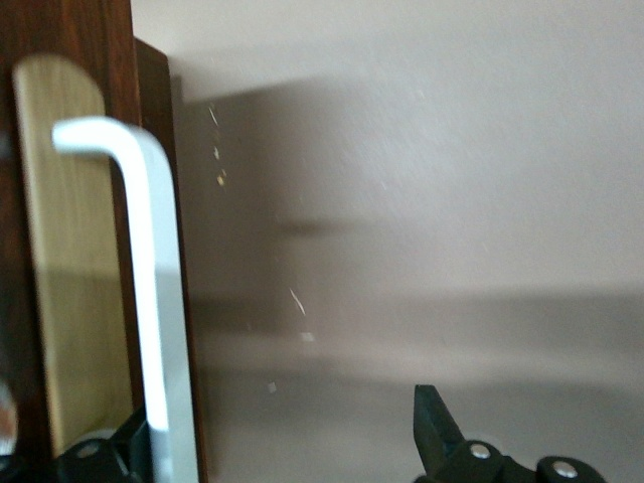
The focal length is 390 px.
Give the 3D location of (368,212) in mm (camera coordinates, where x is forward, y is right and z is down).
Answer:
(242, 27, -20)

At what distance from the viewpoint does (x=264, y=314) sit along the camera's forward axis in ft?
0.893

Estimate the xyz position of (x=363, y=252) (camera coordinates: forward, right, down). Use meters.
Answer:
(0.246, 0.024, 0.004)

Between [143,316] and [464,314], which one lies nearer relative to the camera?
[143,316]

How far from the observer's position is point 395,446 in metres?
0.248

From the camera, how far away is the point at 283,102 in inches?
10.04

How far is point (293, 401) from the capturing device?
27.0 centimetres

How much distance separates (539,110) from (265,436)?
0.895 ft

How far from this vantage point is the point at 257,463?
283mm

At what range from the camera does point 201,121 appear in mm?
276

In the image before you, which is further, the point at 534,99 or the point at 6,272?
the point at 534,99

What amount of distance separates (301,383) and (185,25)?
0.264 m

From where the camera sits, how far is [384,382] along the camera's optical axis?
0.248 meters

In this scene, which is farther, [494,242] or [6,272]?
[494,242]

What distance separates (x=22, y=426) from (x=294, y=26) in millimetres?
246

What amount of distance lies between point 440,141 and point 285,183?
0.101 metres

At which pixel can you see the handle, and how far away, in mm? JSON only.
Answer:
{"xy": [150, 302], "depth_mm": 115}

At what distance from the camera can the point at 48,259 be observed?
11.9cm
